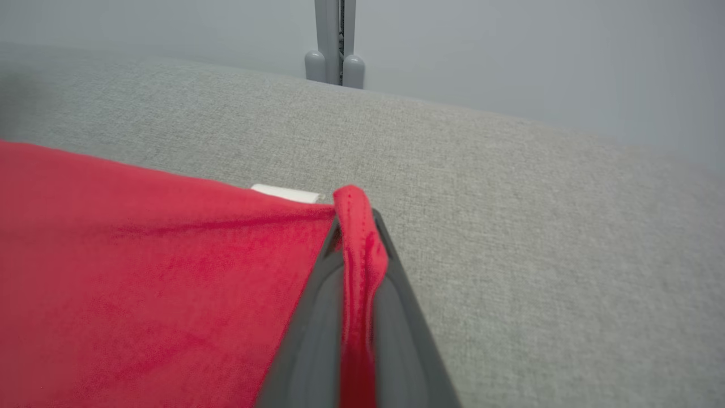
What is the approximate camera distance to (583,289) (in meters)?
0.14

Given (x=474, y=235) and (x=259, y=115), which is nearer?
(x=474, y=235)

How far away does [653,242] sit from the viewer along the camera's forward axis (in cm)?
15.8

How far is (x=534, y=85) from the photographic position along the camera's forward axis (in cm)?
44.7

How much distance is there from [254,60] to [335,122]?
41.8 cm

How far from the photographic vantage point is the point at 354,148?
183 mm

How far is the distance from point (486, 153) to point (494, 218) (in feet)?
0.19

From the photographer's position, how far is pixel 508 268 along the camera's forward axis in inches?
5.47

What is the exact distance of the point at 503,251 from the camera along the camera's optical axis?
0.14 meters

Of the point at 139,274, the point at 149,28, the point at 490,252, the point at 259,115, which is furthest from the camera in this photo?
the point at 149,28

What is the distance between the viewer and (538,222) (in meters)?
0.16

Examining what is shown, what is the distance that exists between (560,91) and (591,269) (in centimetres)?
42.3

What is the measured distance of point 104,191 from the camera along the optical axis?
0.14 metres

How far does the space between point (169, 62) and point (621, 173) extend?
380 mm

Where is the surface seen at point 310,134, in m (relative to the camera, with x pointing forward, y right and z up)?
(0.189, -0.034, 0.047)

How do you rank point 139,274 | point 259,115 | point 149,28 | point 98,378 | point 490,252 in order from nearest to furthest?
point 98,378 < point 139,274 < point 490,252 < point 259,115 < point 149,28

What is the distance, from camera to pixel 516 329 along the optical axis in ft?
0.40

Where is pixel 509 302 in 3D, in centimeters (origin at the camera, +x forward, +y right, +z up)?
(12.9, 7.0, -4.7)

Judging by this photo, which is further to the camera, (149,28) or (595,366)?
(149,28)

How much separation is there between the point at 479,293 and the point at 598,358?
5.8cm

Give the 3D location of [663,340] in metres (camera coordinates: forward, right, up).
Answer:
(0.124, 0.146, -0.067)

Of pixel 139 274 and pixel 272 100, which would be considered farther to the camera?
pixel 272 100

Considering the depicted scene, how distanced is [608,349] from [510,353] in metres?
0.05
